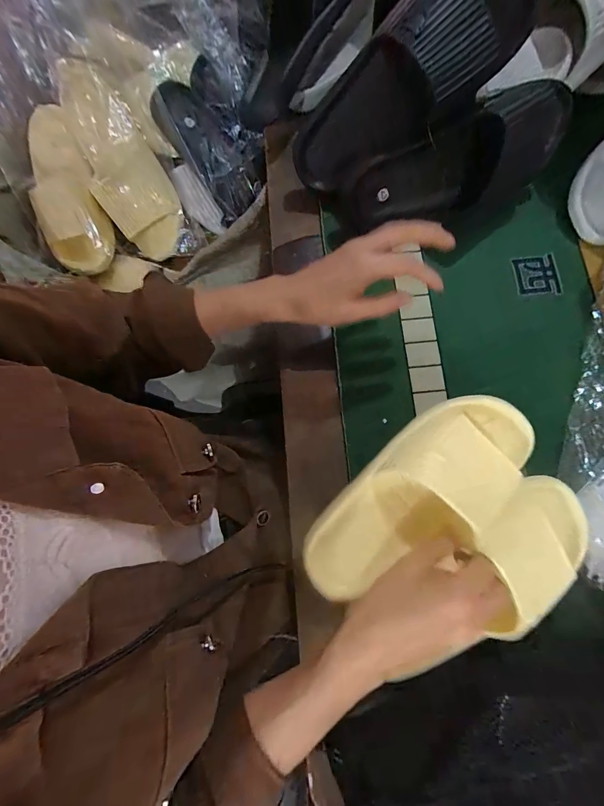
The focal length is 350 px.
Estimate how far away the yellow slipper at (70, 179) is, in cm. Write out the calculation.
Opposite edges: (34, 110), (101, 274)
Actual size parallel to the image plane ≈ 27.5 cm
Size in pixels = √((101 − 34)² + (274 − 110)²) = 177 px
Depth = focal length × actual size / size in pixels = 350 × 27.5 / 177 = 54.4 cm
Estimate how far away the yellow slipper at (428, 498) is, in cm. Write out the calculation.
Opposite edges: (326, 599), (517, 409)
Actual size parallel to the image plane ≈ 24.5 cm
Size in pixels = √((517 − 326)² + (599 − 409)²) = 269 px
Depth = focal length × actual size / size in pixels = 350 × 24.5 / 269 = 31.9 cm
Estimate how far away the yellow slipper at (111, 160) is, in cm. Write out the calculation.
Opposite edges: (60, 60), (170, 257)
Actual size parallel to the image plane ≈ 33.6 cm
Size in pixels = √((170 − 60)² + (257 − 60)²) = 226 px
Depth = focal length × actual size / size in pixels = 350 × 33.6 / 226 = 52.0 cm
